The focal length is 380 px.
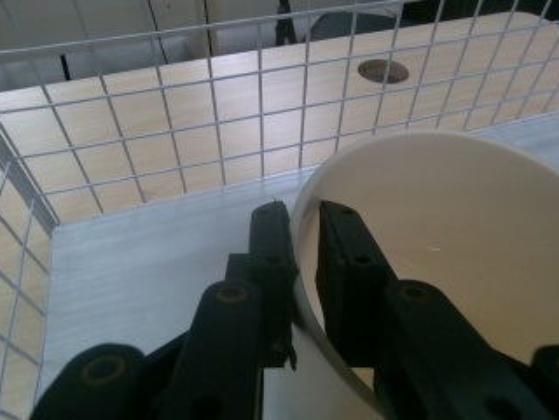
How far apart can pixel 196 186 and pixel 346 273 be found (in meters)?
0.191

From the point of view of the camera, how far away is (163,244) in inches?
8.05

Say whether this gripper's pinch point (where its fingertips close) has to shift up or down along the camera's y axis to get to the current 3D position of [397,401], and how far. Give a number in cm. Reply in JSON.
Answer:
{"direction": "down", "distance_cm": 2.6}

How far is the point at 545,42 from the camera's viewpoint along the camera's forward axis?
41.9 centimetres

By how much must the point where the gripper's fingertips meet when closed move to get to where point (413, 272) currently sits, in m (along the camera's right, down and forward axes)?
(0.060, 0.023, 0.073)

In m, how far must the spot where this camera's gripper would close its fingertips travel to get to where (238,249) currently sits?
0.094

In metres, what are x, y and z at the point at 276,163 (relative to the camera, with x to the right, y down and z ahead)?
(-0.002, -0.033, 0.268)

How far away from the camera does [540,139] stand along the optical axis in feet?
0.898

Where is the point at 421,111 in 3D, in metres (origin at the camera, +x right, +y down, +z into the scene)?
(0.117, -0.082, 0.317)

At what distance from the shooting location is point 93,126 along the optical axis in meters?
0.304

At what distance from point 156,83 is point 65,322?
9.82 inches

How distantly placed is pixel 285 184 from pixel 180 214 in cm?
6.6

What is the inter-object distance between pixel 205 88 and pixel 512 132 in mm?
252

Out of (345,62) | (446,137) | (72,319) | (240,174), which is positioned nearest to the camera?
(446,137)

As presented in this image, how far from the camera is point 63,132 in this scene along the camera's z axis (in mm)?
181

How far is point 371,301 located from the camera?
3.09 inches

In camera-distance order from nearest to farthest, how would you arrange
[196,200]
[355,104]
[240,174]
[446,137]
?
[446,137] < [196,200] < [240,174] < [355,104]

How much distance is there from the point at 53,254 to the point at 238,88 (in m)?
0.217

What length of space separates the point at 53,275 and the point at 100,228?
3.5cm

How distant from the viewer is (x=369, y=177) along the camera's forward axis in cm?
16.4

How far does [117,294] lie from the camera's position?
0.184m

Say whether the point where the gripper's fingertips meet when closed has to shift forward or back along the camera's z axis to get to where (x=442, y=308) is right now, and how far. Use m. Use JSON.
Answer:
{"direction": "back", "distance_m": 0.047}

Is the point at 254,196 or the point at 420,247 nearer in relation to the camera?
the point at 420,247

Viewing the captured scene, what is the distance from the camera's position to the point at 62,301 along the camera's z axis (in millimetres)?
180

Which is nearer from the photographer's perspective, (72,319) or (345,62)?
(72,319)

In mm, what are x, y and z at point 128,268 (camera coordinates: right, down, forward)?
(-79, 30, 194)
